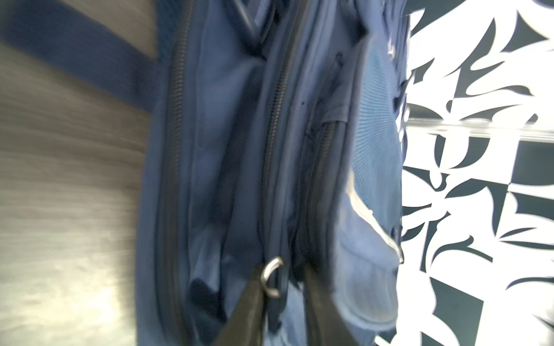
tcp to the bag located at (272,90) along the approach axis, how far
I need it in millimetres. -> 30 mm
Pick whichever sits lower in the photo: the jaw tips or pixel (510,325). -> pixel (510,325)
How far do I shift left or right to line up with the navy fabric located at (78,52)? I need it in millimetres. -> left: 92 mm
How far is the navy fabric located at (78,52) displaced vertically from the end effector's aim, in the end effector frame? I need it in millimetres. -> up: 92 mm
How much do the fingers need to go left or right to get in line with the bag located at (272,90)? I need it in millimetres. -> left: 4 mm
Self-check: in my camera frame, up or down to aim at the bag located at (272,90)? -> up
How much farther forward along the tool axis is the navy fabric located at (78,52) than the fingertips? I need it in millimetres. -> 40 mm
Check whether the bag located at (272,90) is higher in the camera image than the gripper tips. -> yes
